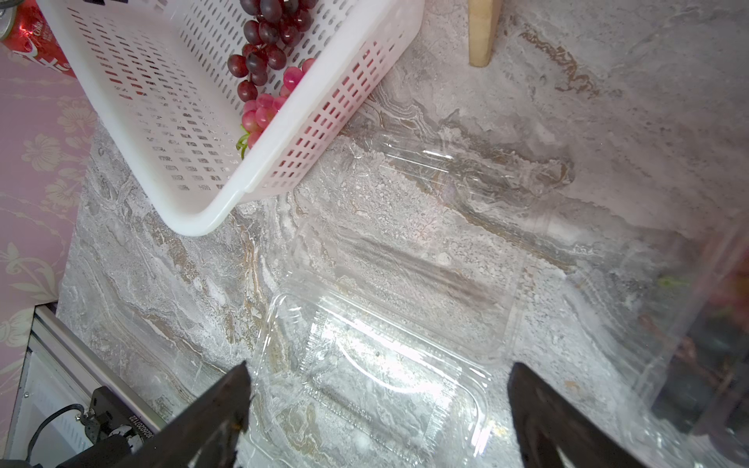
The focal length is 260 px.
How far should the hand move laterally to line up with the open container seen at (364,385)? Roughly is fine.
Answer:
Just about 10 millimeters left.
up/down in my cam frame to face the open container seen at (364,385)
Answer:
Move the hand down.
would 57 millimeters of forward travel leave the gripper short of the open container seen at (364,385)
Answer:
Yes.
